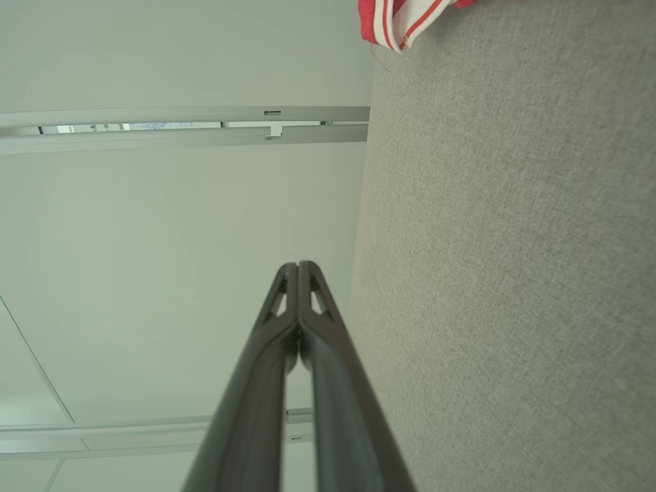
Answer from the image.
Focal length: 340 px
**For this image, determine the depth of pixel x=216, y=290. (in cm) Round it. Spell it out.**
eighty-five centimetres

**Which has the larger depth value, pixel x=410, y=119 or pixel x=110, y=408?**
pixel x=110, y=408

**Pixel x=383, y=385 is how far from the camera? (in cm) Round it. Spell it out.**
forty-one centimetres

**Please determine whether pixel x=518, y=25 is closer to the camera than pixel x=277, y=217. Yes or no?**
yes

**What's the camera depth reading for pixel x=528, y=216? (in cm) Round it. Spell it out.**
eighteen centimetres

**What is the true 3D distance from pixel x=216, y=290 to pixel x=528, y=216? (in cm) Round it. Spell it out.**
seventy-nine centimetres

